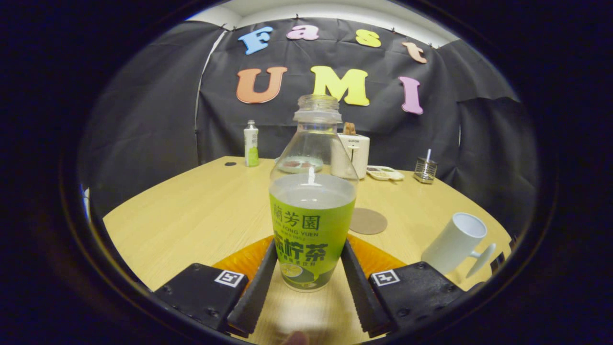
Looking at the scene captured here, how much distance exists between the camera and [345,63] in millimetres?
677

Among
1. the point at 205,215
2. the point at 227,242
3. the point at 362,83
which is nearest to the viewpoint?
the point at 227,242

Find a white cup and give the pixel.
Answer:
(455, 241)

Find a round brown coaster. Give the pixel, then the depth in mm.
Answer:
(367,221), 272 mm

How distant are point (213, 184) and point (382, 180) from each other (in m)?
0.553

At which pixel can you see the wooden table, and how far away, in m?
(191,211), 0.237 m

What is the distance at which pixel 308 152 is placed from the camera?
0.096 metres

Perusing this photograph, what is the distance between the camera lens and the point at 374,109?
74.0 cm

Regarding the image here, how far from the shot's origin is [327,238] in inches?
3.84

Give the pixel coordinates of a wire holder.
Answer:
[425, 170]

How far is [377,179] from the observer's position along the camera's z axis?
0.523 metres

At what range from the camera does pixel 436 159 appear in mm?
773

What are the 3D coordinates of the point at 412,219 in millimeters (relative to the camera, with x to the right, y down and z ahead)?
(222, 110, 271)

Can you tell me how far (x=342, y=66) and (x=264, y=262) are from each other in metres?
1.043

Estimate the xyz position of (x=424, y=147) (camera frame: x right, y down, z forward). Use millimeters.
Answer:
(721, -205, 765)

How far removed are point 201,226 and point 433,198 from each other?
0.604 metres

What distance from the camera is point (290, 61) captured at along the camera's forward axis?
2.226 feet

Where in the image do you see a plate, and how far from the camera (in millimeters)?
(297, 165), 95 millimeters

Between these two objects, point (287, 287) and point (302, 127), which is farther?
point (287, 287)

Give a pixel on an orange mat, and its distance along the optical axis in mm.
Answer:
(239, 260), 90 mm

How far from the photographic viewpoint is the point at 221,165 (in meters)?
0.570

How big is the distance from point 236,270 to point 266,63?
1.077 metres

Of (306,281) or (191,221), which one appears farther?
(191,221)
